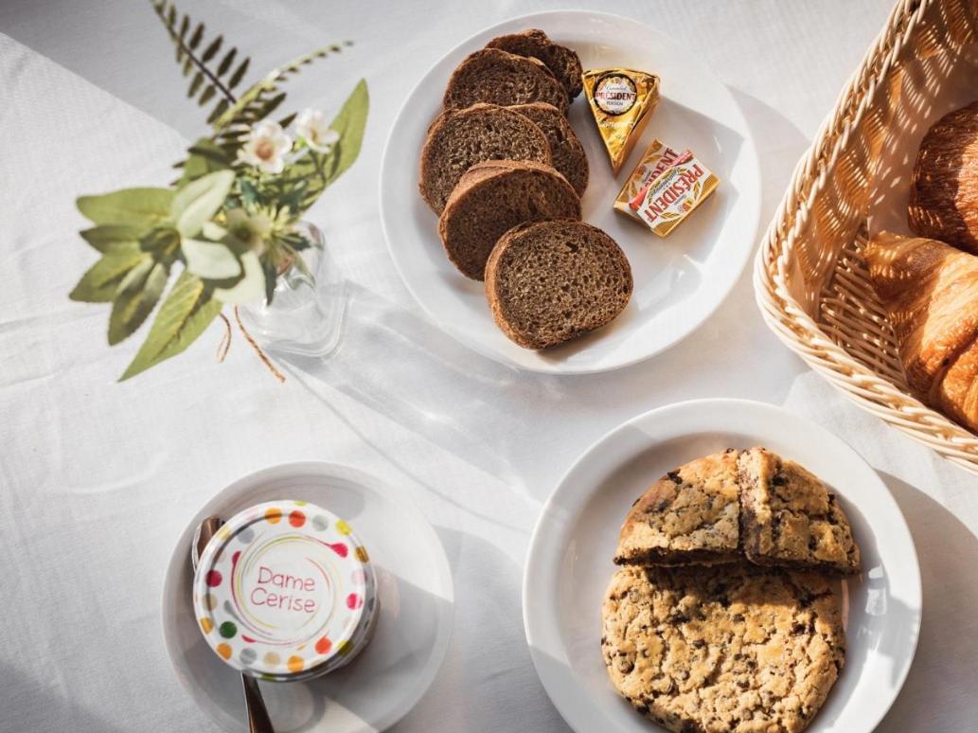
The slice of dark bread located at column 555, row 281 is approximately 74 millimetres in width.
A grasp on the yogurt pot located at column 286, row 592 requires a jaw opening of about 83 millimetres.
The distance separating the yogurt pot located at column 286, row 592 and the white saucer located at column 588, row 574 is roughly 150 millimetres.
